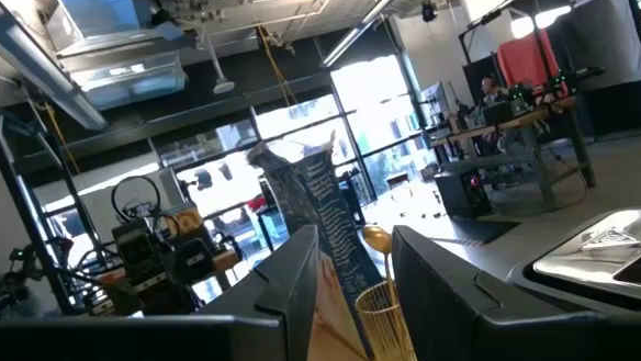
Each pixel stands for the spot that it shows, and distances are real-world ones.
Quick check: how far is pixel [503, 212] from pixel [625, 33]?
6.0 feet
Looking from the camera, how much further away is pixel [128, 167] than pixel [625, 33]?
3.8 feet
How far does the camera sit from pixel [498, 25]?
11.3 feet
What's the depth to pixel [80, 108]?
11.7 feet
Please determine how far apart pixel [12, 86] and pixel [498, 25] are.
15.4 feet
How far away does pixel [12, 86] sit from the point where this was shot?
11.2 feet
